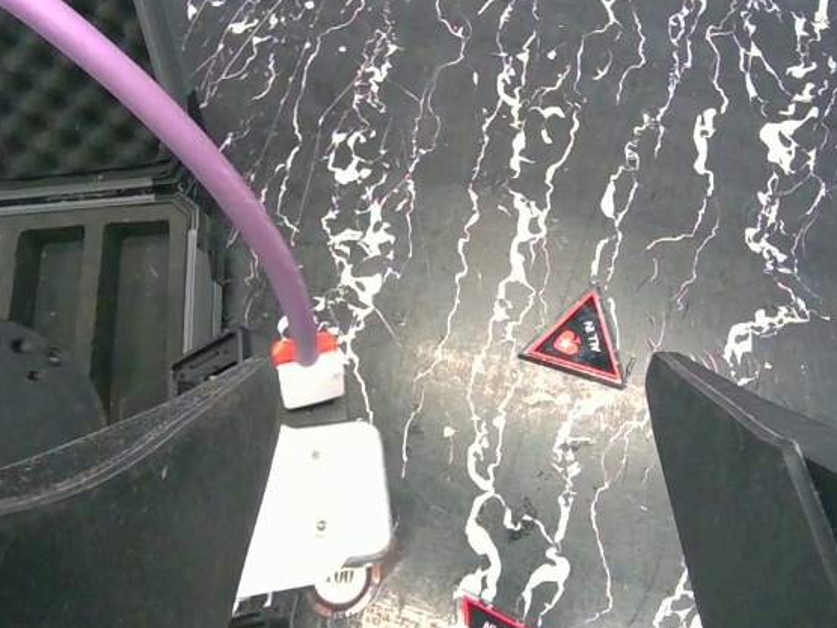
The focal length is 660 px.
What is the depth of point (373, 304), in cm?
43.1
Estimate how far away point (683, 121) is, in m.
0.465
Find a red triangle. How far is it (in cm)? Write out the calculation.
Location: (572, 349)
Edge pixels: (557, 320), (619, 387)
Span in pixels = sqrt((619 - 557)^2 + (387 - 320)^2) = 91 px
Actual span: about 5.6 cm
Depth = focal length * actual span / span in pixels = 660 * 5.6 / 91 = 40.6 cm
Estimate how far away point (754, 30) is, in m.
0.486
